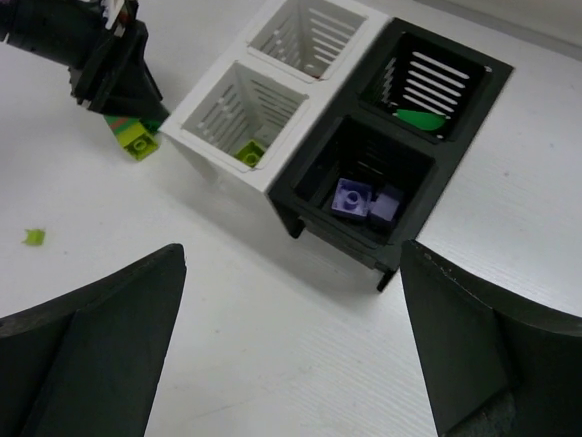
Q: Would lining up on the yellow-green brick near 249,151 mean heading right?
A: no
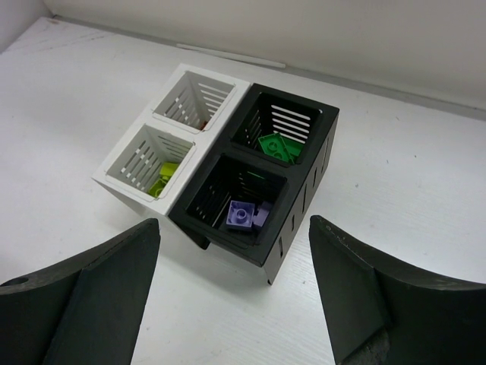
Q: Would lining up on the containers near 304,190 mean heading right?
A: yes
